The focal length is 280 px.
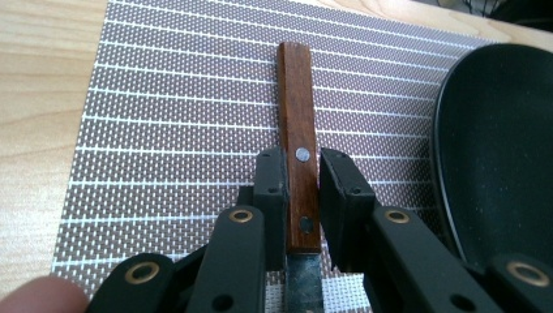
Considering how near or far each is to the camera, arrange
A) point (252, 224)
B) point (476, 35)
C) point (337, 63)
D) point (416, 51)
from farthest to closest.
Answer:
point (476, 35)
point (416, 51)
point (337, 63)
point (252, 224)

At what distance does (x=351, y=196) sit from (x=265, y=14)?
0.412ft

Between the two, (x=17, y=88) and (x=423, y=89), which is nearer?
(x=17, y=88)

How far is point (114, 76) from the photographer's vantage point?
118mm

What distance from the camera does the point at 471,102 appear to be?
156 millimetres

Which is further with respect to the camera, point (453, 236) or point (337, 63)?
point (337, 63)

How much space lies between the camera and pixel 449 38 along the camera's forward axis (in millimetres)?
201

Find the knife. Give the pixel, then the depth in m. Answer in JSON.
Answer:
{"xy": [299, 162], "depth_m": 0.099}

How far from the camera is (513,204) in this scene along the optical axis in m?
0.148

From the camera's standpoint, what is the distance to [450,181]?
0.429ft

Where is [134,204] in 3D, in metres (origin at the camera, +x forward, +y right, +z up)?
(0.100, -0.050, -0.017)

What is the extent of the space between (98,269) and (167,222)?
0.024 metres

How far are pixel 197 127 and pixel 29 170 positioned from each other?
0.059 meters

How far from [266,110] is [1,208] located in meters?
0.100

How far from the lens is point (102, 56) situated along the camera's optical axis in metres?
0.120

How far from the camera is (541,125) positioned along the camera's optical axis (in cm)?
17.6

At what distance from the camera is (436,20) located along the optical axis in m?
0.205

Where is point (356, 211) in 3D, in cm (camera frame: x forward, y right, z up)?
(7.4, 2.1, -1.4)
